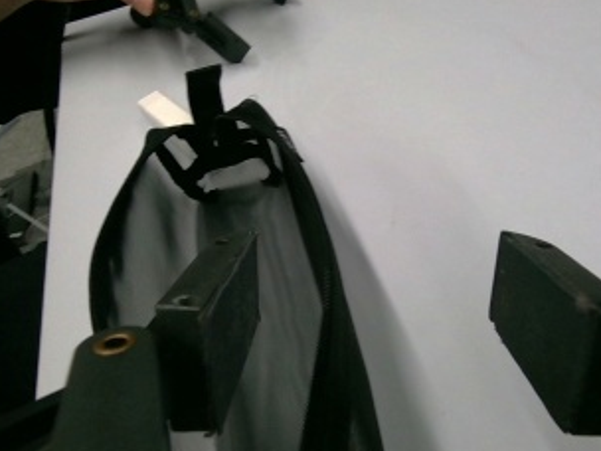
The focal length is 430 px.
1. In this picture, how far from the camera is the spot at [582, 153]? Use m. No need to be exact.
Roughly 0.24m.
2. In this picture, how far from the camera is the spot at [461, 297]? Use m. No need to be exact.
Roughly 0.20m.
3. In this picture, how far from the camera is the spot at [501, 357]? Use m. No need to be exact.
Roughly 0.19m.
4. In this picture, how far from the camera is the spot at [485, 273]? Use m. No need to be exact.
Roughly 0.21m.
